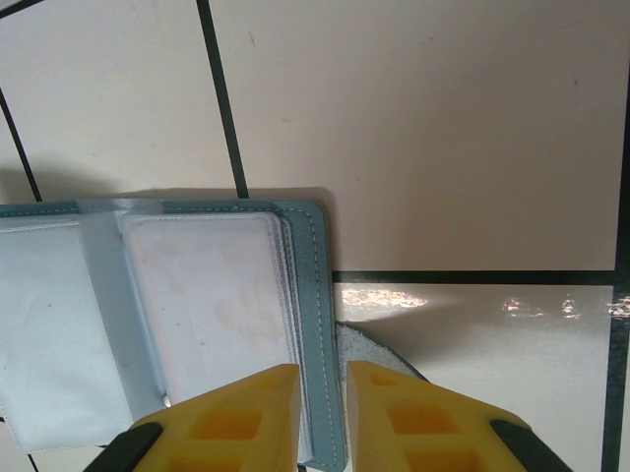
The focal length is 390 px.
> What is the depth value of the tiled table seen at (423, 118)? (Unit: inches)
Looks like 4in.
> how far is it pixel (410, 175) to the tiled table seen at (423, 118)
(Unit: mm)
I'd say 15mm.
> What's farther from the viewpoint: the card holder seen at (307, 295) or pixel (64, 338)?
Pixel (64, 338) is deeper.
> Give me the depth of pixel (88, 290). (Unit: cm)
Estimated at 15cm.
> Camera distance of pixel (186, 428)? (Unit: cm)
Somewhere near 6cm.
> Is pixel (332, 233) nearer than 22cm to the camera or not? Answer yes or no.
Yes
